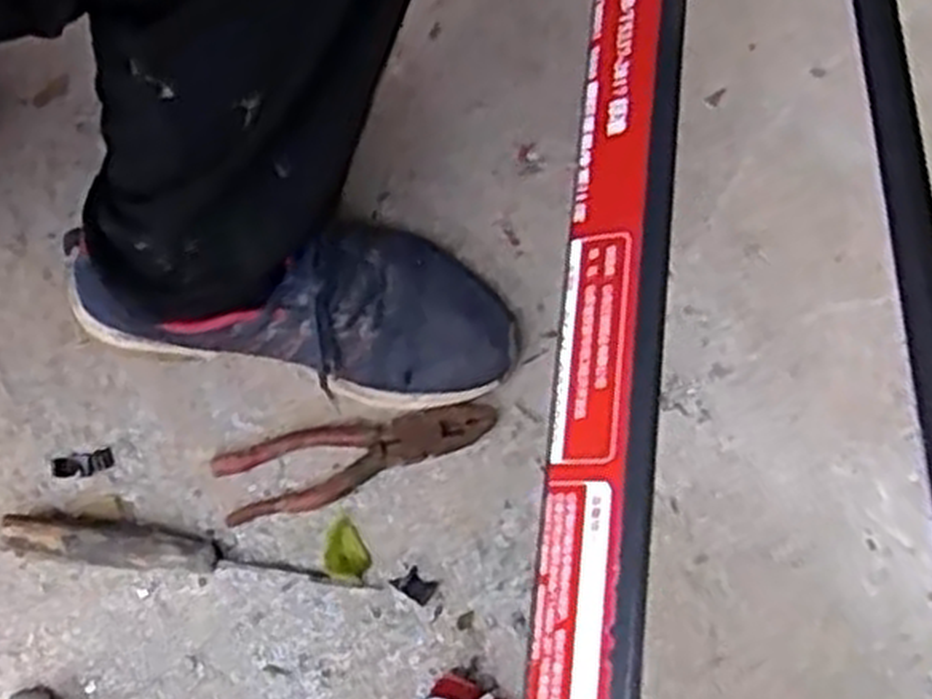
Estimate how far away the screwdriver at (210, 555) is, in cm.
63.5
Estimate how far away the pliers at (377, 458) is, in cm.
66.8
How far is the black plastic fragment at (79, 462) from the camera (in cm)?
66.2
